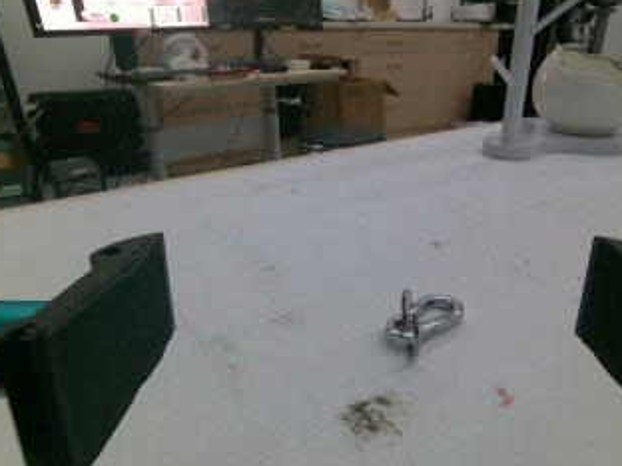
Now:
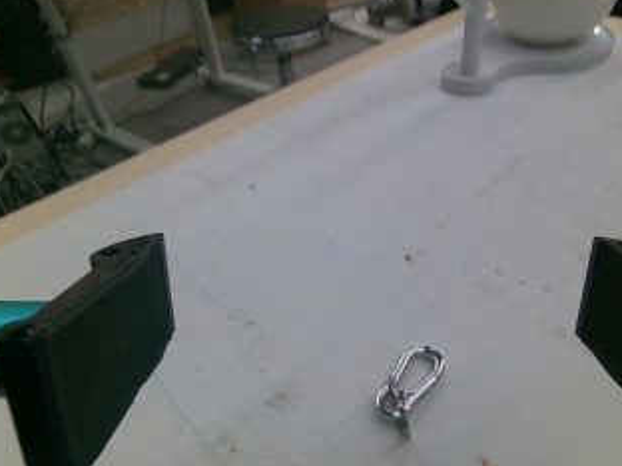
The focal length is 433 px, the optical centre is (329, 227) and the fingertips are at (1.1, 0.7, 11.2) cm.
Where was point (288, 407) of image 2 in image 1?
[292, 326]
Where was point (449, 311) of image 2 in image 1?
[473, 281]
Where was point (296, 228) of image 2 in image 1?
[329, 217]
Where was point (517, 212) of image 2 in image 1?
[550, 228]
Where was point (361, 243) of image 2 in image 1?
[390, 232]
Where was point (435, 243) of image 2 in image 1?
[464, 239]
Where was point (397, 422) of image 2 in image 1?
[406, 348]
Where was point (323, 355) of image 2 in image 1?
[337, 295]
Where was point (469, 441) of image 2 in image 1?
[485, 373]
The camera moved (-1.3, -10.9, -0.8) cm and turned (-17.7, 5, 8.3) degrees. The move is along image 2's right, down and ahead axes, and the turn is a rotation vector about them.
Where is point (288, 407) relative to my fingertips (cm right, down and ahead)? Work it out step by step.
Match in image 1: (292, 326)
Lens distortion: small
Without the rotation = (292, 326) rotated by (17.7, -5, -8.3) degrees = (260, 198)
Shift in y = 198 - 407 = -209 px
Pixels from centre = 198 - 227 = -29 px
Depth = (focal length * move down - pixels from centre * move ahead) / shift = (433 * (-10.9) - (-29) * (-0.8)) / (-209) = (-4719.7 - 23.2) / (-209) = -4742.9 / (-209) = 22.7 cm
Right of the camera = (x - centre x) * depth / focal length = (288 - 329) * 22.7 / 433 = -2.1 cm
Down from the camera = (y - centre y) * depth / focal length = (407 - 227) * 22.7 / 433 = 9.4 cm
Offset = (right, down, depth) - fingertips = (-2.1, 9.4, 22.7) - (1.1, 0.7, 11.2) = (-3.2, 8.7, 11.5) cm
If I closed now, would that point be between the fingertips? no
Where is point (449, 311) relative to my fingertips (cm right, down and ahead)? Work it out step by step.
Match in image 1: (473, 281)
Lens distortion: small
Without the rotation = (473, 281) rotated by (17.7, -5, -8.3) degrees = (430, 128)
Shift in y = 128 - 311 = -183 px
Pixels from centre = 128 - 227 = -99 px
Depth = (focal length * move down - pixels from centre * move ahead) / shift = (433 * (-10.9) - (-99) * (-0.8)) / (-183) = (-4719.7 - 79.2) / (-183) = -4798.9 / (-183) = 26.2 cm
Right of the camera = (x - centre x) * depth / focal length = (449 - 329) * 26.2 / 433 = 7.3 cm
Down from the camera = (y - centre y) * depth / focal length = (311 - 227) * 26.2 / 433 = 5.1 cm
Offset = (right, down, depth) - fingertips = (7.3, 5.1, 26.2) - (1.1, 0.7, 11.2) = (6.2, 4.4, 15.0) cm
If I closed now, would that point be between the fingertips? no
